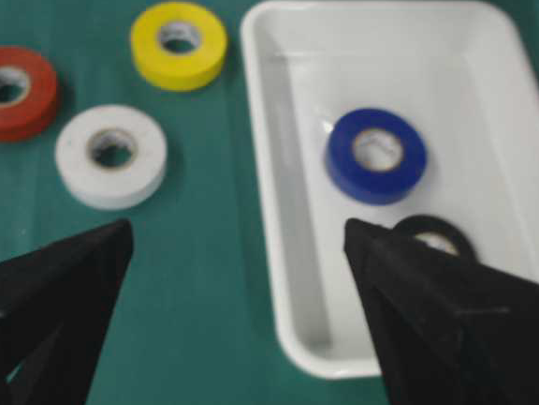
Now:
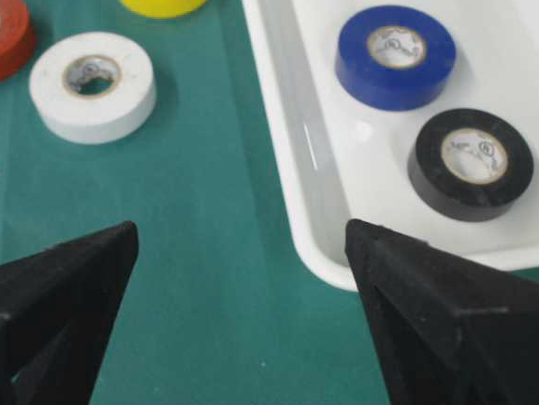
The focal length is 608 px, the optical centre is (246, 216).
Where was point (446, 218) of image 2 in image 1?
hidden
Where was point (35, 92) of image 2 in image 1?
[60, 159]
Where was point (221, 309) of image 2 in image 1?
[209, 374]
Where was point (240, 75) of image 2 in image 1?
[241, 156]
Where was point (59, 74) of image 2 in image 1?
[82, 145]
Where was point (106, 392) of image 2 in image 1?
out of view
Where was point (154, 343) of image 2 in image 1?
[152, 399]
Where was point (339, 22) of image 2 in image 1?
[331, 114]
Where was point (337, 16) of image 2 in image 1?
[329, 107]
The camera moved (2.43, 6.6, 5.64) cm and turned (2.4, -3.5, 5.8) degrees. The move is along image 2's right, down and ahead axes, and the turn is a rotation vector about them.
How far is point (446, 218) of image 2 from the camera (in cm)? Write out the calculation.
Same point in image 1: hidden, so can't triangulate
Depth ≈ 34.6 cm
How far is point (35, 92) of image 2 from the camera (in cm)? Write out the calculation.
Same point in image 1: (60, 159)
Lens distortion: small
With the camera's turn undone = (60, 159) rotated by (-2.4, 3.5, -5.8) degrees = (97, 202)
Disparity in y = 202 - 92 = 110 px
Pixels from centre = 202 - 216 = -14 px
Depth = (focal length * move down - pixels from centre * move ahead) / disparity = (608 * 6.6 - (-14) * 5.64) / 110 = (4012.8 - (-78.96)) / 110 = 4091.76 / 110 = 37.2 cm
